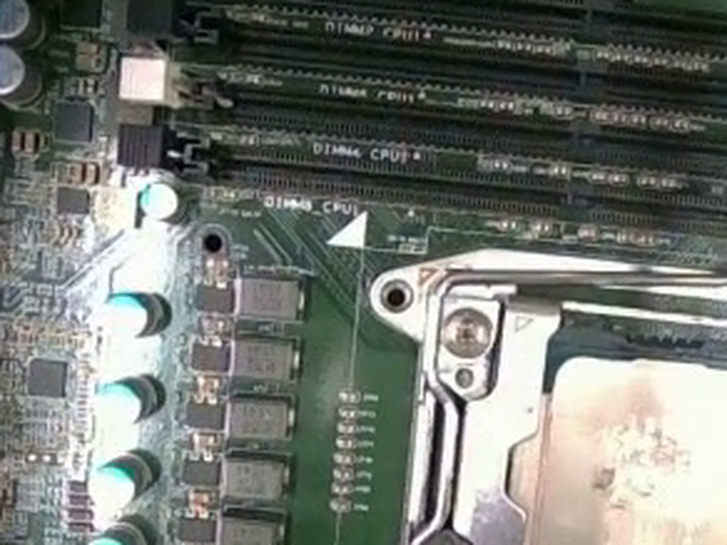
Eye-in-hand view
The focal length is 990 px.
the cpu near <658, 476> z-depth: 164 millimeters
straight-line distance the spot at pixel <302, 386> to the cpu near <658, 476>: 64 millimeters
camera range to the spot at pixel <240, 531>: 167 millimeters
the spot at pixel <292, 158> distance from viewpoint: 172 millimeters
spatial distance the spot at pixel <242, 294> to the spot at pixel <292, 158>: 25 millimeters
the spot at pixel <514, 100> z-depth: 173 millimeters
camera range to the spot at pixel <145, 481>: 174 millimeters
